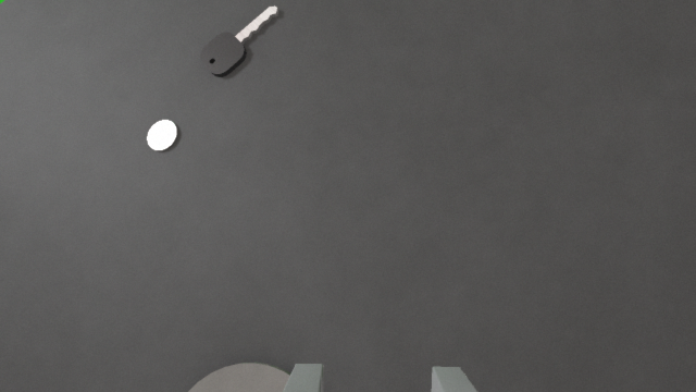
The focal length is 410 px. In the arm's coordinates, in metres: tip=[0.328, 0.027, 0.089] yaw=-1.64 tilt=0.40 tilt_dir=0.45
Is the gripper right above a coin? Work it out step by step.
Coin: pixel (162, 135)
Spot straight below the gripper: (397, 360)
Gap right in the picture: about -0.146 m
Gap up in the picture: about 0.128 m
Picture right, in the arm's axes = (cos(yaw), sin(yaw)) = (cos(-1.64), sin(-1.64)) = (-0.069, -0.998)
Picture up, in the arm's axes = (-sin(yaw), cos(yaw)) = (0.998, -0.069)
Move = gap right * picture right + gap up * picture up = -0.146 * (-0.069, -0.998) + 0.128 * (0.998, -0.069) = (0.138, 0.137) m
Target = tip + move = (0.328, 0.027) + (0.138, 0.137) = (0.466, 0.164) m
Distance to move = sqrt(0.138^2 + 0.137^2) = 0.194 m
Lined up (within 0.02 m)? 0.194 >= 0.02, so no
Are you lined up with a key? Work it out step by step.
Key: pixel (232, 46)
Spot straight below the gripper: (397, 360)
Gap right in the picture: about -0.103 m
Gap up in the picture: about 0.186 m
Picture right, in the arm's axes = (cos(yaw), sin(yaw)) = (cos(-1.64), sin(-1.64)) = (-0.069, -0.998)
Picture up, in the arm's axes = (-sin(yaw), cos(yaw)) = (0.998, -0.069)
Move = gap right * picture right + gap up * picture up = -0.103 * (-0.069, -0.998) + 0.186 * (0.998, -0.069) = (0.193, 0.090) m
Target = tip + move = (0.328, 0.027) + (0.193, 0.090) = (0.521, 0.117) m
Distance to move = sqrt(0.193^2 + 0.090^2) = 0.213 m
Lined up (within 0.02 m)? 0.213 >= 0.02, so no
